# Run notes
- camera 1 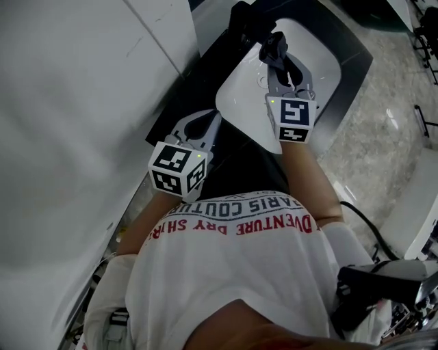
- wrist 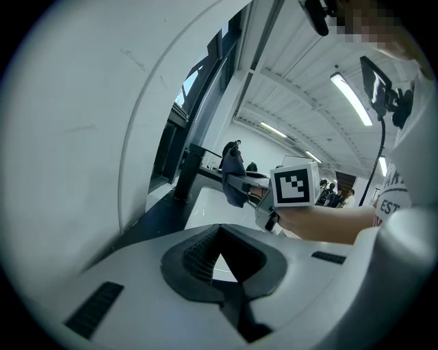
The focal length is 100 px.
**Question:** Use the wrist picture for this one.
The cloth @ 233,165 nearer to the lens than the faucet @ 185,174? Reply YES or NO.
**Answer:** YES

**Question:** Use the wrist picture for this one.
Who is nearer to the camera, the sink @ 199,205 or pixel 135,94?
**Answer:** Pixel 135,94

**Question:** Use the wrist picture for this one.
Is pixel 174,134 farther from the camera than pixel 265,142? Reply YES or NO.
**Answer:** NO

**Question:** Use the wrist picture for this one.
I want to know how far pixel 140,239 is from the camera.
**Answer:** About 144 mm

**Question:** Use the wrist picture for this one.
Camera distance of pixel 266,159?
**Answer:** About 4409 mm

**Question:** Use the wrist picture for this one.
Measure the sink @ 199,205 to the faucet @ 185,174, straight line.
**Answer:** About 155 mm

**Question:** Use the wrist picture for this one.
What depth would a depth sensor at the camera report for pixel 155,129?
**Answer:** About 179 mm

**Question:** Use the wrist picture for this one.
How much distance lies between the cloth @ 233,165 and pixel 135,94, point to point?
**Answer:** About 226 mm

